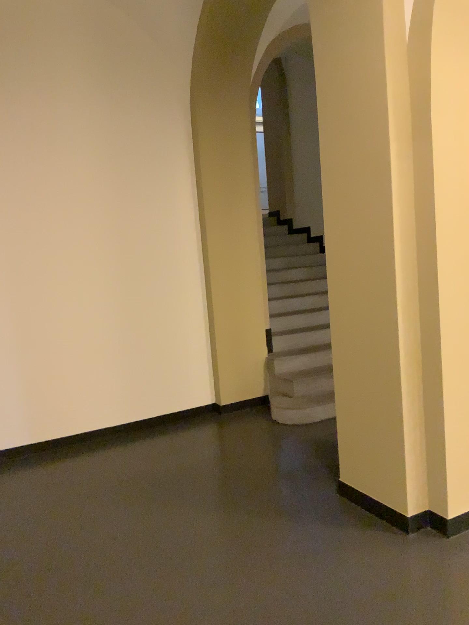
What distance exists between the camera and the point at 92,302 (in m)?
4.43

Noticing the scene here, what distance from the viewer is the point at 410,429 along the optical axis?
2.58m

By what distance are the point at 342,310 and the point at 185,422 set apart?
230 cm

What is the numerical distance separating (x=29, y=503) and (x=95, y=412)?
124 cm

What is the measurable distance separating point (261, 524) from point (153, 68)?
3.78 metres

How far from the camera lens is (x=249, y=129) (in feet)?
15.9

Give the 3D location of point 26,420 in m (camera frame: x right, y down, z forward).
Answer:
(-1.67, 0.93, 4.22)

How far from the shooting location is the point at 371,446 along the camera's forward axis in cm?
282

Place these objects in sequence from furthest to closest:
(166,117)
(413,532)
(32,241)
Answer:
1. (166,117)
2. (32,241)
3. (413,532)

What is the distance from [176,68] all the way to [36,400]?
310 cm

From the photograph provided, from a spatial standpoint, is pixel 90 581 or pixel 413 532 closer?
pixel 90 581

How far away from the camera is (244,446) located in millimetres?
4008

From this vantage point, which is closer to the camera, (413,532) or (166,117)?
(413,532)

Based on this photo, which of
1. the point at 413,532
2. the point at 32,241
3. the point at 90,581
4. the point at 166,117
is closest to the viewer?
the point at 90,581

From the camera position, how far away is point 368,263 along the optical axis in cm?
269

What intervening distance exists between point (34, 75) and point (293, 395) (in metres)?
3.39

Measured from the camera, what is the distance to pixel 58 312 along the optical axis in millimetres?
4293

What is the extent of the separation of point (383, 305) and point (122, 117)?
299 centimetres

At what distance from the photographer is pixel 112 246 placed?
4480mm

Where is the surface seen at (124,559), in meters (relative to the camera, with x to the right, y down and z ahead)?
(-0.54, 1.25, 2.57)

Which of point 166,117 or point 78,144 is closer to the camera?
point 78,144

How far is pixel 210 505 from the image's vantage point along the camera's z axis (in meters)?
3.07

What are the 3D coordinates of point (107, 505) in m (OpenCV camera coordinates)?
(-0.77, 1.22, 3.17)
